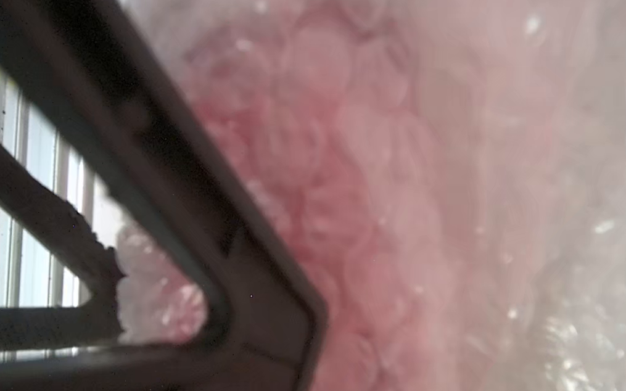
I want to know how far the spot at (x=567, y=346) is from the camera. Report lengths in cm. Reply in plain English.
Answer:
The range from the camera to the spot at (x=567, y=346) is 8.8 cm.
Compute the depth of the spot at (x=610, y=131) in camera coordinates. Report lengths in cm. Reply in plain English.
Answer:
Relative to the camera, the spot at (x=610, y=131) sits at a depth of 9.4 cm.
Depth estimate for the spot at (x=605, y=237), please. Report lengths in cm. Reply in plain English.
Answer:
The spot at (x=605, y=237) appears at a camera distance of 9.0 cm.
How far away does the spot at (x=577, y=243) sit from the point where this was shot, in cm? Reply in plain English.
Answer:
Along the camera's viewing axis, the spot at (x=577, y=243) is 9.2 cm out.
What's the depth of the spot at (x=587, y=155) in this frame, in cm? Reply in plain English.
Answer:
In this image, the depth of the spot at (x=587, y=155) is roughly 9.5 cm.
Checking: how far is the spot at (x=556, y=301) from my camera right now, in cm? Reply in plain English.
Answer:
The camera is separated from the spot at (x=556, y=301) by 9.1 cm.
